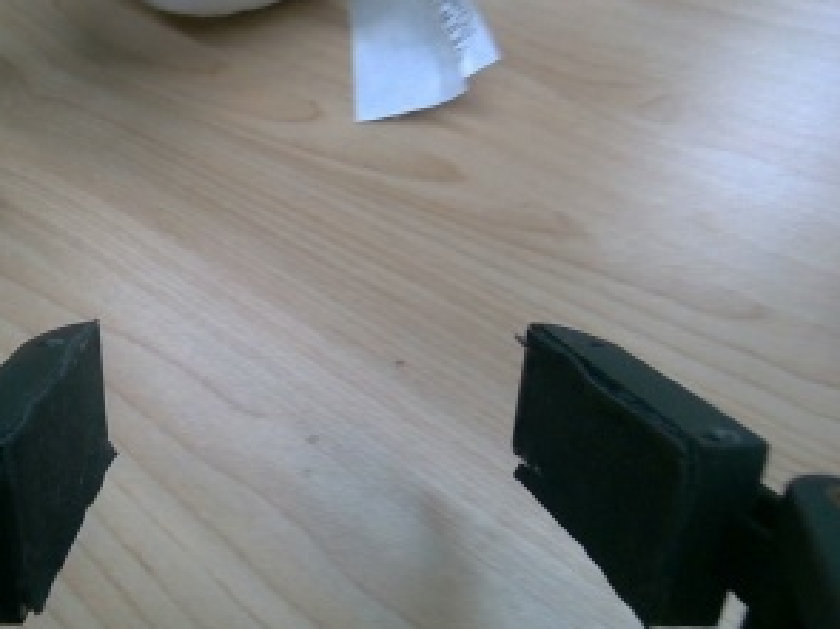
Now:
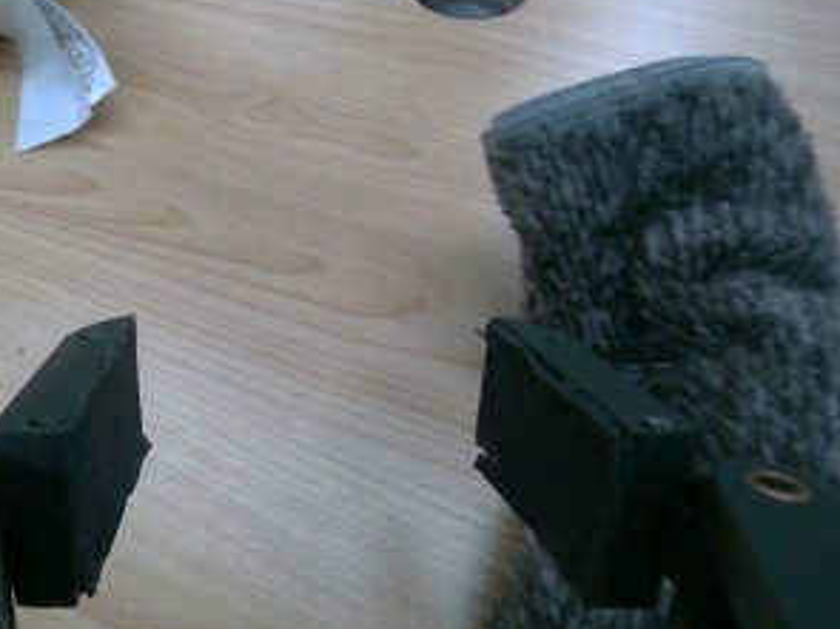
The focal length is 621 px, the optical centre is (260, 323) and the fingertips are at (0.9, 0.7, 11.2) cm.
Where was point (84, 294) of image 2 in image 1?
[467, 305]
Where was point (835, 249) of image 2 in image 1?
out of view
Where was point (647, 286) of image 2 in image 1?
out of view
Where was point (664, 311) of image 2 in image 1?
out of view
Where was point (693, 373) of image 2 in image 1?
out of view
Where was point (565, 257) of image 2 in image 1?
out of view
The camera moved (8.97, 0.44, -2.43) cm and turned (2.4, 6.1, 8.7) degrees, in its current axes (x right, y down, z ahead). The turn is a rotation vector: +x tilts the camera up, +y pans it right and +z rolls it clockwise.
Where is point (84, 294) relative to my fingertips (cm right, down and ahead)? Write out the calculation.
In image 1: (467, 305)
Lens distortion: small
Corrected for the turn = (467, 305) rotated by (-2.4, -6.1, -8.7) degrees = (393, 306)
Disparity in x = 393 - 84 = 309 px
Pixels from centre = 393 - 260 = 133 px
Depth = (focal length * move right - pixels from centre * move ahead) / disparity = (621 * 8.97 - 133 * (-2.43)) / 309 = (5570.37 - (-323.19)) / 309 = 5893.56 / 309 = 19.1 cm
Right of the camera = (x - centre x) * depth / focal length = (84 - 260) * 19.1 / 621 = -5.4 cm
Down from the camera = (y - centre y) * depth / focal length = (294 - 323) * 19.1 / 621 = -0.9 cm
Offset = (right, down, depth) - fingertips = (-5.4, -0.9, 19.1) - (0.9, 0.7, 11.2) = (-6.3, -1.6, 7.9) cm
Would the fingertips close on that exact spot? no
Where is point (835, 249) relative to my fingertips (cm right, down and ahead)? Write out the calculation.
In image 1: out of view, so can't triangulate
Estimated depth: about 12.1 cm
Right of the camera = (x - centre x) * depth / focal length = (835 - 260) * 12.1 / 621 = 11.2 cm
Down from the camera = (y - centre y) * depth / focal length = (249 - 323) * 12.1 / 621 = -1.4 cm
Offset = (right, down, depth) - fingertips = (11.2, -1.4, 12.1) - (0.9, 0.7, 11.2) = (10.3, -2.1, 0.9) cm
Would the fingertips close on that exact spot? no
